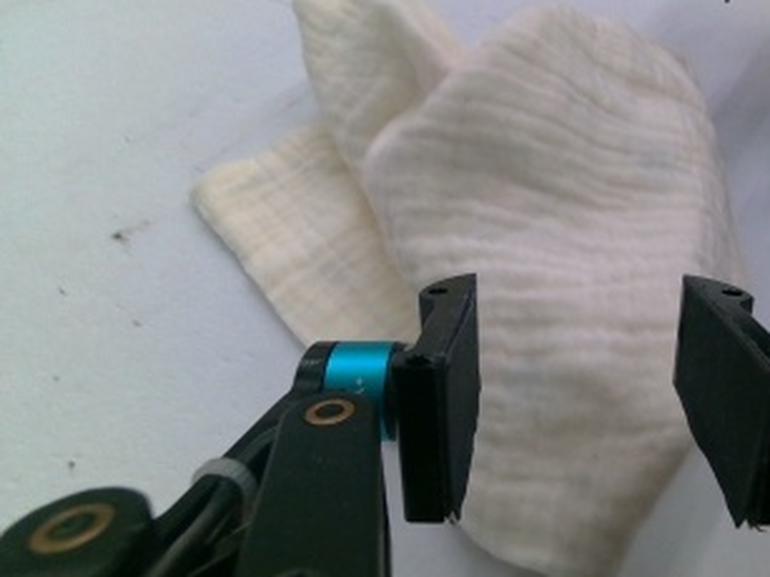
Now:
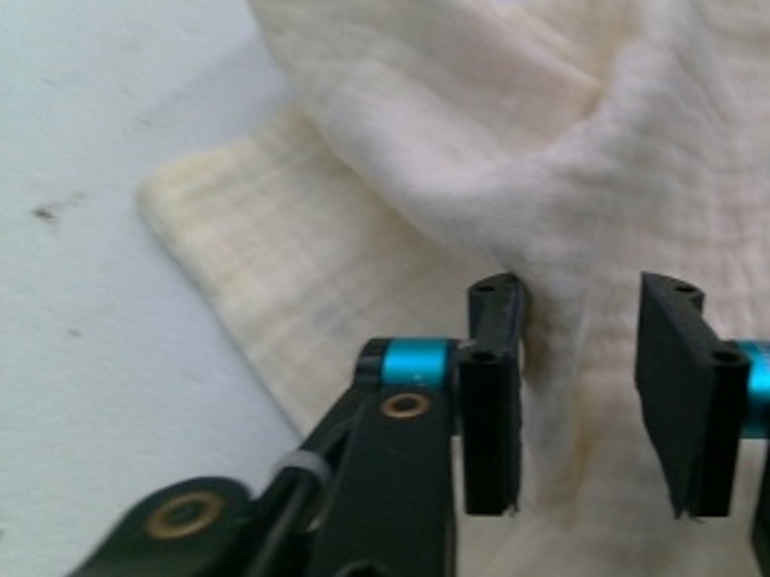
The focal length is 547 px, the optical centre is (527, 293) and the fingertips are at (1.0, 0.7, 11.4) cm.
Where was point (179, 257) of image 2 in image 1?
[220, 233]
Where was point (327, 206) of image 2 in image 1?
[327, 196]
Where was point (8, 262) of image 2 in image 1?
[91, 272]
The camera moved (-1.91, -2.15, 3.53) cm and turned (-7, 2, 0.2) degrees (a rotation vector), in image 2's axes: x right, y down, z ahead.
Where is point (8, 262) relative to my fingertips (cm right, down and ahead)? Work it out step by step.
Same point in image 1: (91, 272)
Lens distortion: small
Without the rotation = (91, 272) rotated by (7, -2, -0.2) degrees = (53, 204)
Shift in y = 204 - 262 = -58 px
Pixels from centre = 204 - 293 = -89 px
Depth = (focal length × move down - pixels from centre × move ahead) / shift = (547 × (-2.15) - (-89) × 3.53) / (-58) = (-1176.05 - (-314.17)) / (-58) = -861.88 / (-58) = 14.9 cm
Right of the camera ≈ -14.3 cm
Down from the camera ≈ -0.9 cm
From the fingertips = (right, down, depth) - fingertips = (-14.3, -0.9, 14.9) - (1.0, 0.7, 11.4) = (-15.3, -1.6, 3.5) cm
Between the fingers? no
